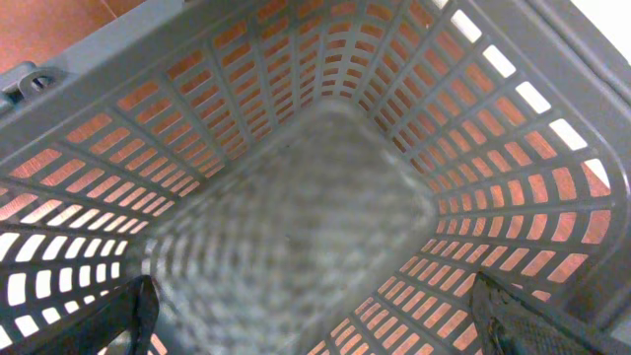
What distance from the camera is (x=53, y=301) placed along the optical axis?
29.3 centimetres

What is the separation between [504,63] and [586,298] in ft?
0.531

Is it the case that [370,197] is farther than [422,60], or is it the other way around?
[370,197]

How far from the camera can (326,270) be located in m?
0.396

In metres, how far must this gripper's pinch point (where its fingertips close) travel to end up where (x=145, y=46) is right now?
0.177

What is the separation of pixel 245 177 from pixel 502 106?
0.951 feet

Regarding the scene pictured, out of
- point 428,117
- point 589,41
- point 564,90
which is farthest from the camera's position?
point 428,117

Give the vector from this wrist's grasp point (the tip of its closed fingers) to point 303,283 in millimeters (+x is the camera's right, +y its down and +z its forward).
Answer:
(-16, 95, 296)

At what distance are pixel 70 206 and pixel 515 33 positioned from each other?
1.208 feet

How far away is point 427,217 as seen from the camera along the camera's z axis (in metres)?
0.414

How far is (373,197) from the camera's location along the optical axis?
1.368 feet

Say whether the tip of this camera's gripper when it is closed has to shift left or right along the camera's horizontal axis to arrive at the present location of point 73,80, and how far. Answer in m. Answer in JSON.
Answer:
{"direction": "left", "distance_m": 0.134}

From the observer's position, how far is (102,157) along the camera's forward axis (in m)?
0.244

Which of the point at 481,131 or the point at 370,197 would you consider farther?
the point at 370,197

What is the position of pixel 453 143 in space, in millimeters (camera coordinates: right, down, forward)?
(141, -36, 330)

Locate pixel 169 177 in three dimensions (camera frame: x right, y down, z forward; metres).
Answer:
(-0.154, 0.000, 0.333)

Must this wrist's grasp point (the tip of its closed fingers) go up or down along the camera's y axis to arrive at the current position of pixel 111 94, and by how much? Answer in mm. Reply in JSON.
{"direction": "up", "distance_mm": 86}

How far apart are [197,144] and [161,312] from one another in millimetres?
209

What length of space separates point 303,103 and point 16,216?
296 mm

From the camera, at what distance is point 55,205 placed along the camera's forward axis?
25.9cm

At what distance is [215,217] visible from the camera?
1.303 feet

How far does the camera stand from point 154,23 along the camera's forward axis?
184mm

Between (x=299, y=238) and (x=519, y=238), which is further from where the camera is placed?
(x=299, y=238)

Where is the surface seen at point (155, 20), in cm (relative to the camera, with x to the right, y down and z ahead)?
(-9.4, -9.2, 18.4)

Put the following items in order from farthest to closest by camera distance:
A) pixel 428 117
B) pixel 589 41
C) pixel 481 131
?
pixel 428 117 > pixel 481 131 > pixel 589 41

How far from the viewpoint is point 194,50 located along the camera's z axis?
0.704 feet

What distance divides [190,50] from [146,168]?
5.21 inches
